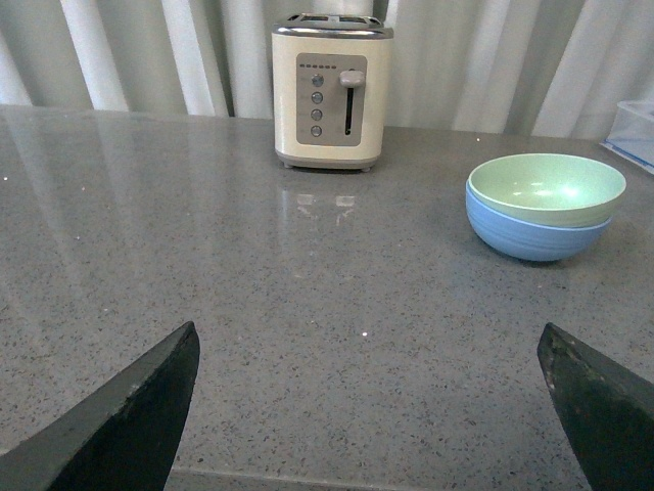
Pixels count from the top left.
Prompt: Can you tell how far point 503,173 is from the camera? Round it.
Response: roughly 44 centimeters

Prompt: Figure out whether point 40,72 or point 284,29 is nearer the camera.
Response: point 284,29

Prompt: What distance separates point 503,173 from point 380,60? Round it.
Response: roughly 20 centimeters

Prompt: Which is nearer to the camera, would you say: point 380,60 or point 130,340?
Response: point 130,340

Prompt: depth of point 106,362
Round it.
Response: roughly 27 centimeters

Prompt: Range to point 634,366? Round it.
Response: roughly 29 centimeters

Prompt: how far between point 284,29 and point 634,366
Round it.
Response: roughly 47 centimeters

